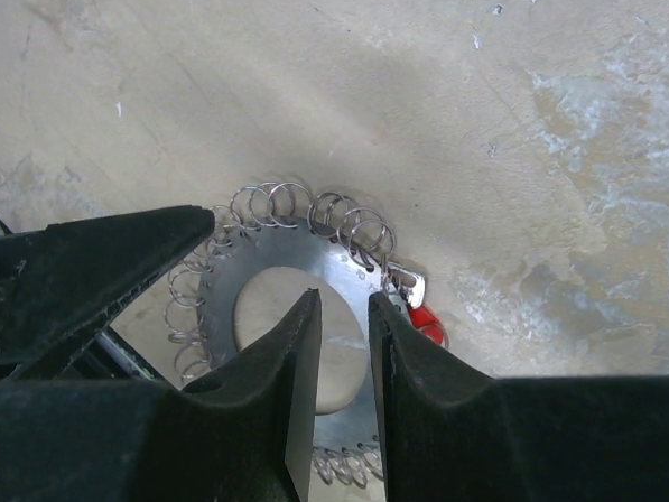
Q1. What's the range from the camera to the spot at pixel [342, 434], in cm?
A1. 24.5 cm

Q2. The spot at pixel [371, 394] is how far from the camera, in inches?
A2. 9.1 in

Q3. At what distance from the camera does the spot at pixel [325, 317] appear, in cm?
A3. 23.6 cm

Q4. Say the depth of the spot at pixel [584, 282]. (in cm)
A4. 17.9 cm

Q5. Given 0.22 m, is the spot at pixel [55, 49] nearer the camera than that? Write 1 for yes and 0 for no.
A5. 0

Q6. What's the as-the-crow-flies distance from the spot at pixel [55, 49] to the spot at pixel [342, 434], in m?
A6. 0.295 m

